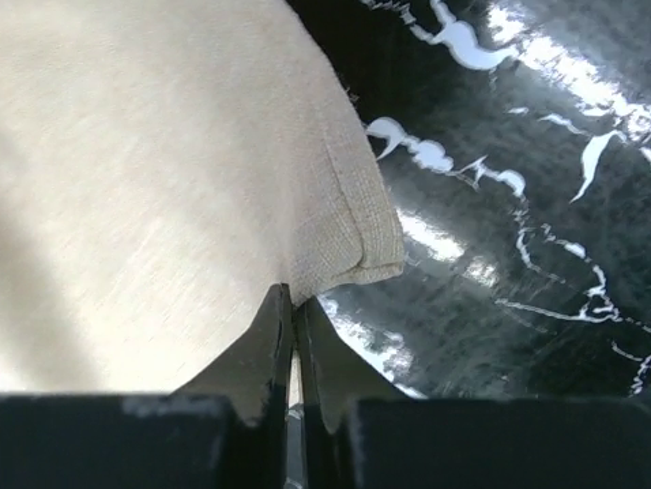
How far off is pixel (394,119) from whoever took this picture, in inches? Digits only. 6.4
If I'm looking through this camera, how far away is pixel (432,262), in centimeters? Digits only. 18.9
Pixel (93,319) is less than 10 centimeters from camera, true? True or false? False.
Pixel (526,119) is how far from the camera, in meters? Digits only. 0.157
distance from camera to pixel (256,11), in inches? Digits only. 5.9
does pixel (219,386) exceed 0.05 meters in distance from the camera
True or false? True.
